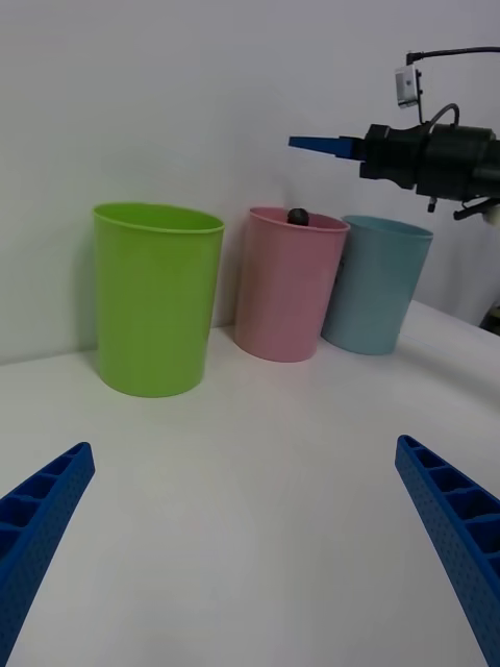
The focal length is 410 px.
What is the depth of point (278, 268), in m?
0.56
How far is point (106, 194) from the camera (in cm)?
51.5
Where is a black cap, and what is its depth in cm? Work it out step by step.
Pixel: (299, 215)
Edge pixels: (286, 216), (308, 216)
Apparent size = 308 - 286 = 22 px
Real size ≈ 3.1 cm
Distance = focal length · real size / apparent size = 410 · 3.1 / 22 = 57.8 cm
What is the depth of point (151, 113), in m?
0.50
